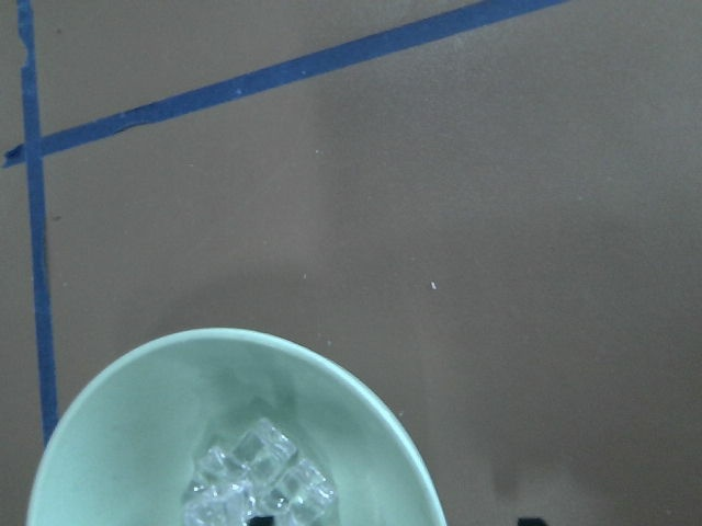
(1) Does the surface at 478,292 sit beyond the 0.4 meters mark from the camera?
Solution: no
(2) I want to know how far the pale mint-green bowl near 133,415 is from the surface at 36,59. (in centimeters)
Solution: Approximately 19.4 centimeters.
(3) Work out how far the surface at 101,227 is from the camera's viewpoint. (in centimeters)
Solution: Approximately 23.6 centimeters.
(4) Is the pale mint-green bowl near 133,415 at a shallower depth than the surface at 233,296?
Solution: yes
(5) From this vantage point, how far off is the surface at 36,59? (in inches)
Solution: Around 10.1 inches.
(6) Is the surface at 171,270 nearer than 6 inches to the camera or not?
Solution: no
